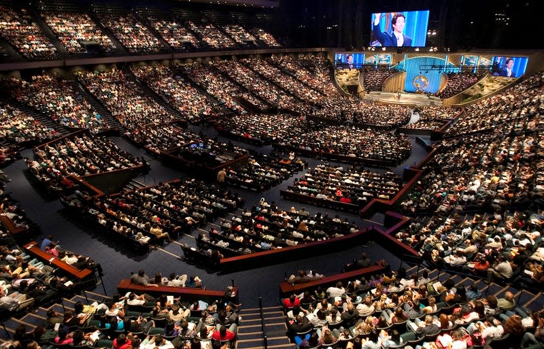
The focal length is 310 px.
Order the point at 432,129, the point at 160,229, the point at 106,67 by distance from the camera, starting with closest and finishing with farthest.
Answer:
the point at 160,229
the point at 432,129
the point at 106,67

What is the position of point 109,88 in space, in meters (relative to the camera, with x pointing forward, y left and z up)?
(36.09, 18.62, 9.92)

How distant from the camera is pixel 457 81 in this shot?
47.9 m

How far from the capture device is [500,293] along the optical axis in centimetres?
848

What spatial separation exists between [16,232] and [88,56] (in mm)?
31216

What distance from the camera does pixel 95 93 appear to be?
34.3m

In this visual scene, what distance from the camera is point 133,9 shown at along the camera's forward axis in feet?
160

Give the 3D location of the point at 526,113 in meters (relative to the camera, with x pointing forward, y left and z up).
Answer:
(24.83, -20.11, 4.83)

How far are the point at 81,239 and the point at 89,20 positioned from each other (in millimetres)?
40076

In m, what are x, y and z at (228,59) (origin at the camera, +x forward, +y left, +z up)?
(53.16, 7.30, 19.43)

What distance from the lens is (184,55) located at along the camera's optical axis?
45938mm

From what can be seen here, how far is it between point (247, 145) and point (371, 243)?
1796cm

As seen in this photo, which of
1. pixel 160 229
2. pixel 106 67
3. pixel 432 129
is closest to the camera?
pixel 160 229

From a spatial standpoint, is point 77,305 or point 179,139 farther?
point 179,139

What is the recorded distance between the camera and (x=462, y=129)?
28.4 m

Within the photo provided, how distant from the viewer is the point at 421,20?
49781 millimetres

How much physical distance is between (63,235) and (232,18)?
186 feet

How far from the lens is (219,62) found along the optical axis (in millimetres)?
50594

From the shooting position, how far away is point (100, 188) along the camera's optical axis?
18.9 metres

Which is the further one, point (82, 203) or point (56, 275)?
point (82, 203)

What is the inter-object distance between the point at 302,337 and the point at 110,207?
1174 cm

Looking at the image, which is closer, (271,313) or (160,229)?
(271,313)

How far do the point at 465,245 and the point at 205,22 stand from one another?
56447 millimetres
